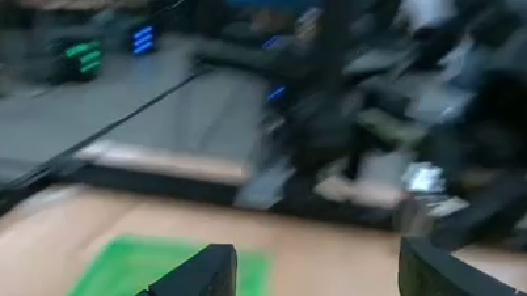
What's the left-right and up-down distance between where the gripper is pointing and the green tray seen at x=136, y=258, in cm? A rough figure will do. 15 centimeters to the left, then 16 centimeters down
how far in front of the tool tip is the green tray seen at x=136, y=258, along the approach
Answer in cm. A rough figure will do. 26 centimeters
